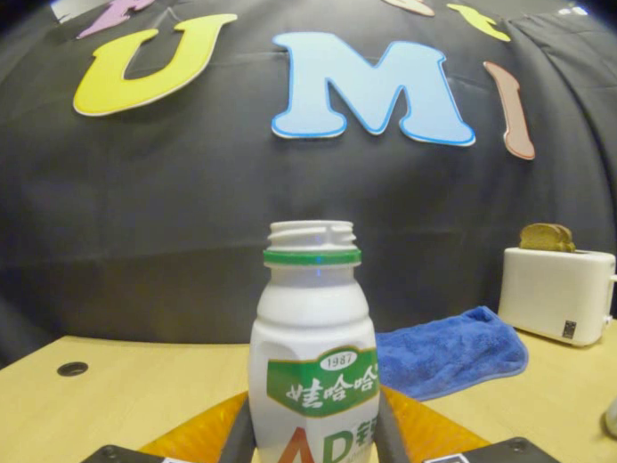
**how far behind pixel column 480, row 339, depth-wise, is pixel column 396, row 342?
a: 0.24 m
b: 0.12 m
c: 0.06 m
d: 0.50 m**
c

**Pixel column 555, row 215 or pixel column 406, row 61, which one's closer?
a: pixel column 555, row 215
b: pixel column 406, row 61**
b

